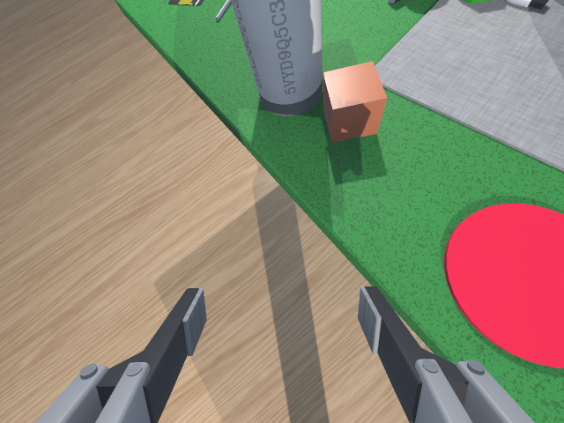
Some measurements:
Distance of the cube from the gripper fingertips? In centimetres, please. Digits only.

15.2

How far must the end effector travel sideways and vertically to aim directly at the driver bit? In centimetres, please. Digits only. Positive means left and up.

[7.4, 24.1]

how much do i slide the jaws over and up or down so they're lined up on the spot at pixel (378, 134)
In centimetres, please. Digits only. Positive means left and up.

[-8.5, 8.7]

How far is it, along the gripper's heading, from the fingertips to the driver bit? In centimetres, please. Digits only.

26.9

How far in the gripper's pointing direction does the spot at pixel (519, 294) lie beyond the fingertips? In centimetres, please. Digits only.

2.1

